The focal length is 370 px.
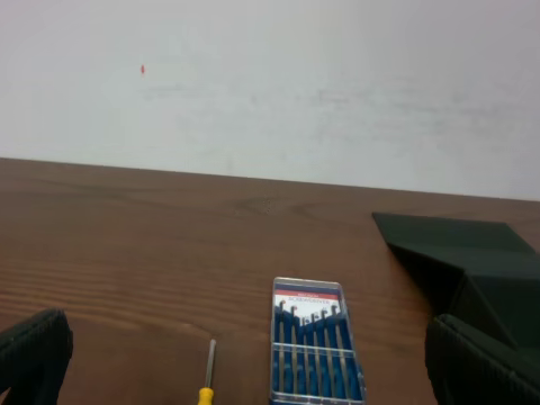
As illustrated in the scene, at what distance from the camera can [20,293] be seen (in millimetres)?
344

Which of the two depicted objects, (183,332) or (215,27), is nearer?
(183,332)

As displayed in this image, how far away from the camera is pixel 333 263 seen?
43.3 centimetres

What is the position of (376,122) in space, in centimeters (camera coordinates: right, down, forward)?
(16.5, -12.6, 58.0)

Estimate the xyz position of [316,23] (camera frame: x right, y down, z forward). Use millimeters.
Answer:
(65, -254, 519)

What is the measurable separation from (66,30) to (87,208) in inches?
10.87

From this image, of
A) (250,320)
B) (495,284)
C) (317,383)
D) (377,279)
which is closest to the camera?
(317,383)

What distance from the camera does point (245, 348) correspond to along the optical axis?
0.313 metres

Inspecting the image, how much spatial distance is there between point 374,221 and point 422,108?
19.3 centimetres

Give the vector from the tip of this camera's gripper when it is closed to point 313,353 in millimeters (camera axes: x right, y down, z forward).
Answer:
(41, 89, 202)

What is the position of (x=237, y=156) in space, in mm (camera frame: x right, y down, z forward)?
(-55, -77, 614)

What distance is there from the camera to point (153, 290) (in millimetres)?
365

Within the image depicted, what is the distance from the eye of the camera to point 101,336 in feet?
1.009

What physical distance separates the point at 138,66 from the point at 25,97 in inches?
8.17

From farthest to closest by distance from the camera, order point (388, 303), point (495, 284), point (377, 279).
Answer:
point (377, 279), point (388, 303), point (495, 284)

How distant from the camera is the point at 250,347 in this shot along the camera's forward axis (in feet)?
1.031

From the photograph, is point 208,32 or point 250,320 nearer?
point 250,320

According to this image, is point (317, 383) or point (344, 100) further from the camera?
point (344, 100)

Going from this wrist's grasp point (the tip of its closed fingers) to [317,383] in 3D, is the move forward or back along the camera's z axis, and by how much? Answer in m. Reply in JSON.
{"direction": "forward", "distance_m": 0.179}

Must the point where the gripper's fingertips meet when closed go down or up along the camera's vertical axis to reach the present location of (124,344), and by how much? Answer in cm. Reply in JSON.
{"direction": "down", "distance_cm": 8.7}

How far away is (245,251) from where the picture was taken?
0.442 m

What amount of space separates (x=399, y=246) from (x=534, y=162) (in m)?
0.317

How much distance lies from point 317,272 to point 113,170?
40.8cm

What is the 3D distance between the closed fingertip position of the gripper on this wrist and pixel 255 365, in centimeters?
22.7

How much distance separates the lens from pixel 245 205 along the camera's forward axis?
54.5cm

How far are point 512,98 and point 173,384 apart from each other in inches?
23.40

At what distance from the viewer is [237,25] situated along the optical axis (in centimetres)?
52.3
